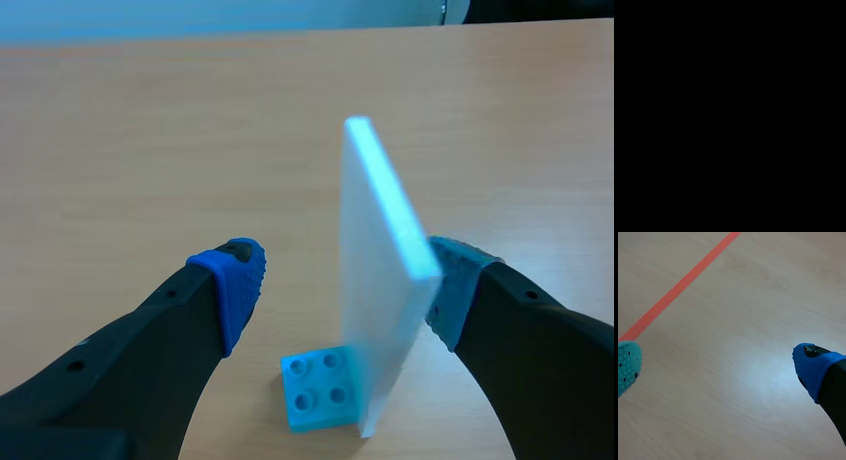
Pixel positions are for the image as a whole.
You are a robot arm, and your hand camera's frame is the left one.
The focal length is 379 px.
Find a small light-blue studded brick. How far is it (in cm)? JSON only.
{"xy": [316, 389], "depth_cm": 17.0}
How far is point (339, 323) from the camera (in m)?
0.21
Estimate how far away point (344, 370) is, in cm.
17.3
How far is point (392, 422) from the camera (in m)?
0.18
